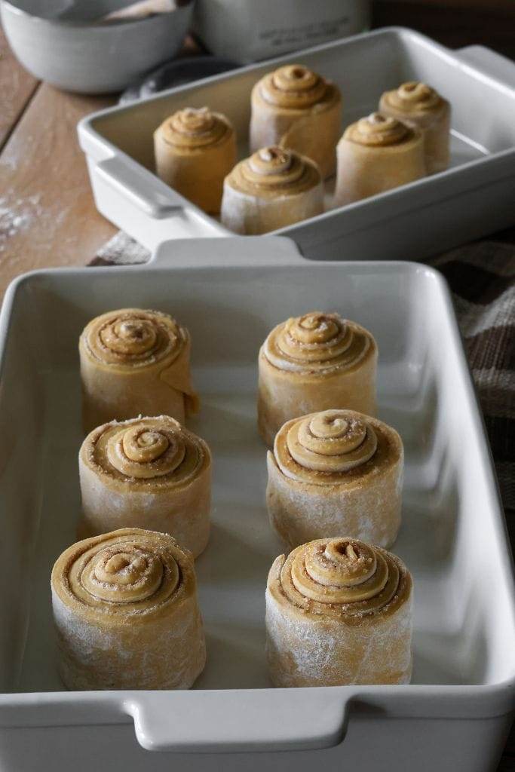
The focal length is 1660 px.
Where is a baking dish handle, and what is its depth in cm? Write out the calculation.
Pixel: (240, 720)
Edges: (135, 721), (347, 717)
Size in pixels = √((347 - 135)² + (721 - 717)²) = 212 px
Physical size ≈ 8.2 cm
Depth = focal length × physical size / size in pixels = 1660 × 8.2 / 212 = 64.2 cm
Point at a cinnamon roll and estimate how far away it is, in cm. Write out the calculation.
Pixel: (127, 613)
Edges: (103, 534), (150, 688)
Size in pixels = √((150 - 103)² + (688 - 534)²) = 161 px
Physical size ≈ 7.1 cm
Depth = focal length × physical size / size in pixels = 1660 × 7.1 / 161 = 73.2 cm
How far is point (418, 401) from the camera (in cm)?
93.8
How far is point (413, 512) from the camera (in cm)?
86.4
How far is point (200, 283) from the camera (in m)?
0.933
